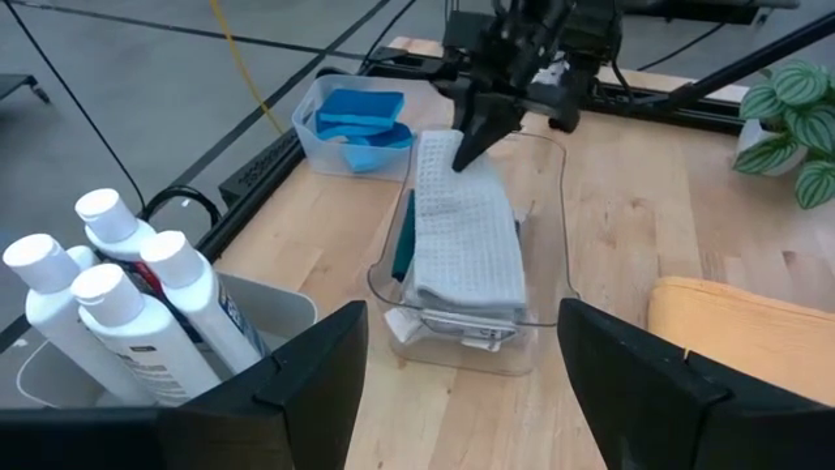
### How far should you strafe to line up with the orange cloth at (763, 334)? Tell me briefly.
Something like 12.2in to the right.

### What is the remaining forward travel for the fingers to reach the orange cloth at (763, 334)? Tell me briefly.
Roughly 9.6in.

